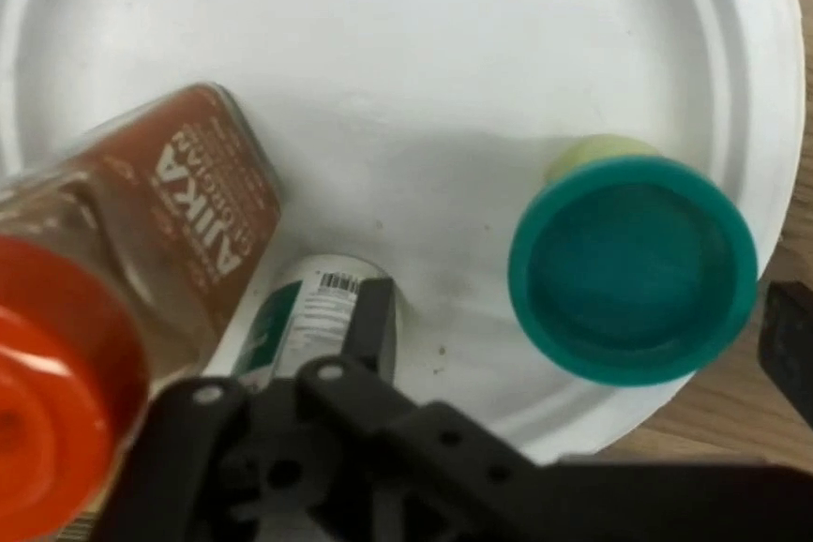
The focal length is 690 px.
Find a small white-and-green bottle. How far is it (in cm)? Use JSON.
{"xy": [305, 318], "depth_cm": 16.0}
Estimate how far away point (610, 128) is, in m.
0.188
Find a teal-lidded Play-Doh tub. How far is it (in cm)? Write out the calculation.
Location: (635, 272)
Endpoints: (527, 207), (736, 336)
Apparent span = sqrt((736 - 527)^2 + (336 - 207)^2) = 246 px
Physical span ≈ 5.3 cm
Distance = focal length * physical span / apparent span = 690 * 5.3 / 246 = 14.9 cm
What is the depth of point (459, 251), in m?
0.201
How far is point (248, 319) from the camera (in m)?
0.204
